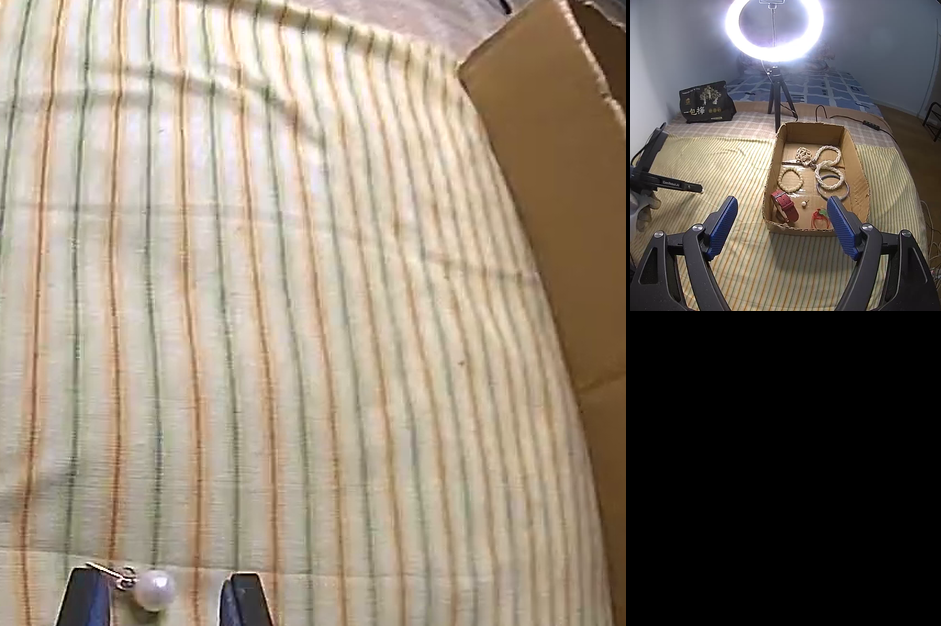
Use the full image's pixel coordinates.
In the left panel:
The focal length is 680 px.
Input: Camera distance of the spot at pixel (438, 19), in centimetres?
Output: Its depth is about 31.5 cm.
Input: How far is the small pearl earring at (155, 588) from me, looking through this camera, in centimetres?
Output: Estimated at 13.0 cm.
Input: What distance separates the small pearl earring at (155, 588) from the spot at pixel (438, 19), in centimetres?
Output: Somewhere around 29.4 cm.
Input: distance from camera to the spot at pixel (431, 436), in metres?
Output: Around 0.189 m.
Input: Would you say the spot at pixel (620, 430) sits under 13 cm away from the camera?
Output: No
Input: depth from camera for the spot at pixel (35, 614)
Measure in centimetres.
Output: Estimated at 11.4 cm.
